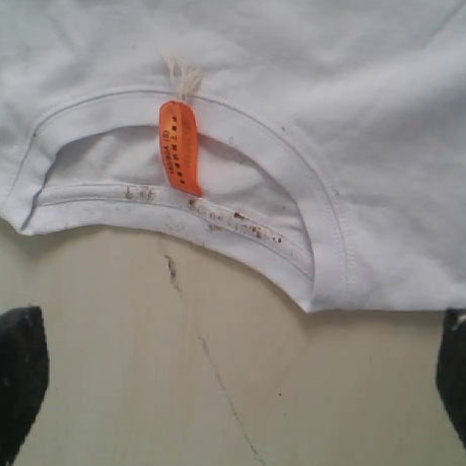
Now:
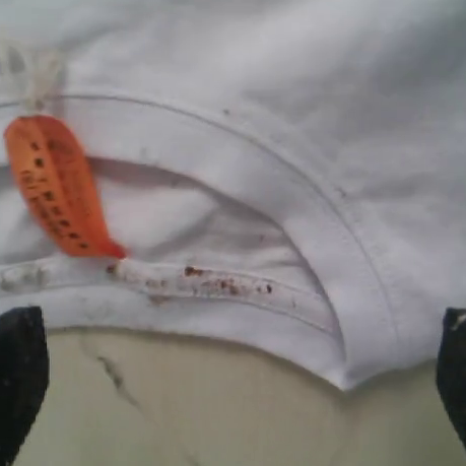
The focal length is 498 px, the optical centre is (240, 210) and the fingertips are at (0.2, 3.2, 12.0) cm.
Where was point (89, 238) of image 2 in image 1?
[186, 179]
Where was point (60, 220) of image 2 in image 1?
[175, 163]
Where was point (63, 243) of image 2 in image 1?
[172, 177]
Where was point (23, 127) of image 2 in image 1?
[172, 106]
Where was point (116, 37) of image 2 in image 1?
[233, 71]
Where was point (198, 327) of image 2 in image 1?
[231, 252]
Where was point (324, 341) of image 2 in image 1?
[303, 281]
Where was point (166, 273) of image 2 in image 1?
[223, 212]
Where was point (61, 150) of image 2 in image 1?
[185, 125]
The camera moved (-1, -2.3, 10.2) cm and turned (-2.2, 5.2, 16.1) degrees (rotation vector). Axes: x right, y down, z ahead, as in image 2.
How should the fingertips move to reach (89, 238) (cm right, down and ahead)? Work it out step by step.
In image 1: (186, 179)
Lens distortion: small
With the camera's turn undone = (186, 179) rotated by (2.2, -5.2, -16.1) degrees = (131, 182)
Disparity in y = 182 − 238 = -56 px
Pixels from centre = 182 − 210 = -28 px
Depth = (focal length × move down − pixels from centre × move ahead) / disparity = (498 × (-2.3) − (-28) × 10.2) / (-56) = (-1145.4 − (-285.6)) / (-56) = -859.8 / (-56) = 15.4 cm
Right of the camera = (x − centre x) × depth / focal length = (89 − 240) × 15.4 / 498 = -4.7 cm
Down from the camera = (y − centre y) × depth / focal length = (238 − 210) × 15.4 / 498 = 0.9 cm
From the fingertips = (right, down, depth) − fingertips = (-4.7, 0.9, 15.4) − (0.2, 3.2, 12.0) = (-4.9, -2.3, 3.4) cm
If I closed now, would that point be between the fingertips? no
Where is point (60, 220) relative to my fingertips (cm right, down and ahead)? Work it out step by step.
In image 1: (175, 163)
Lens distortion: small
With the camera's turn undone = (175, 163) rotated by (2.2, -5.2, -16.1) degrees = (115, 170)
Disparity in x = 115 − 60 = 55 px
Pixels from centre = 115 − 240 = -125 px
Depth = (focal length × move right − pixels from centre × move ahead) / disparity = (498 × (-1) − (-125) × 10.2) / 55 = (-498 − (-1275)) / 55 = 777 / 55 = 14.1 cm
Right of the camera = (x − centre x) × depth / focal length = (60 − 240) × 14.1 / 498 = -5.1 cm
Down from the camera = (y − centre y) × depth / focal length = (220 − 210) × 14.1 / 498 = 0.3 cm
From the fingertips = (right, down, depth) − fingertips = (-5.1, 0.3, 14.1) − (0.2, 3.2, 12.0) = (-5.3, -2.9, 2.1) cm
If I closed now, would that point be between the fingertips? no
